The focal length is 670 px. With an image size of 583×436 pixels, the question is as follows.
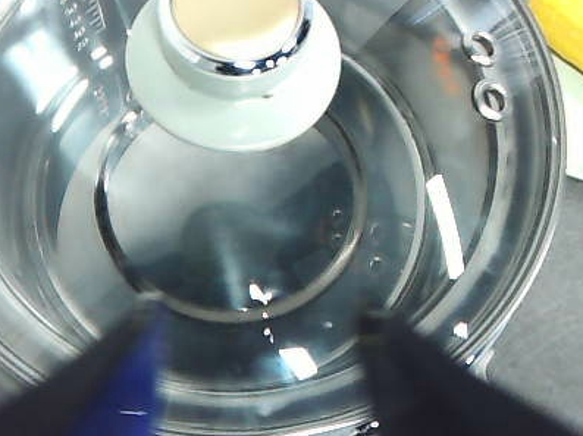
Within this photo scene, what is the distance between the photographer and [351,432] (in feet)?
0.688

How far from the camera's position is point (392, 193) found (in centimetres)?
32.6

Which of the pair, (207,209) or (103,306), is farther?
(207,209)

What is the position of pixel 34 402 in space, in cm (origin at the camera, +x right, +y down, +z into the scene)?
(-3.4, 2.4, 8.9)

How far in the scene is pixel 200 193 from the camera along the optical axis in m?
0.328

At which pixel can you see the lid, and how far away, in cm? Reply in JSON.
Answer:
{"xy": [439, 122], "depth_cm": 29.7}

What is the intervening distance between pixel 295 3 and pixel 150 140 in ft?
0.488

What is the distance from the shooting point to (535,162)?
25.2 cm

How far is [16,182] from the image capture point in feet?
0.887

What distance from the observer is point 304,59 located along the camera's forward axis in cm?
20.3

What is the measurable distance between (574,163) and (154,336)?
1.136ft

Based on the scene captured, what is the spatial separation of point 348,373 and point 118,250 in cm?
14.6

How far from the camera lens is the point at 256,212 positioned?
1.081ft

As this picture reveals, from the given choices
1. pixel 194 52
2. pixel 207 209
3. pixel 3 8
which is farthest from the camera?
pixel 207 209

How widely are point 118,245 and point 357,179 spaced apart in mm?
123

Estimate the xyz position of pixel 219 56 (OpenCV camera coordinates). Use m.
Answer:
(-0.021, -0.047, 0.190)

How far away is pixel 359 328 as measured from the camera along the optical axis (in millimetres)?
133

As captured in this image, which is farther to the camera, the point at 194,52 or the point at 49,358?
the point at 49,358
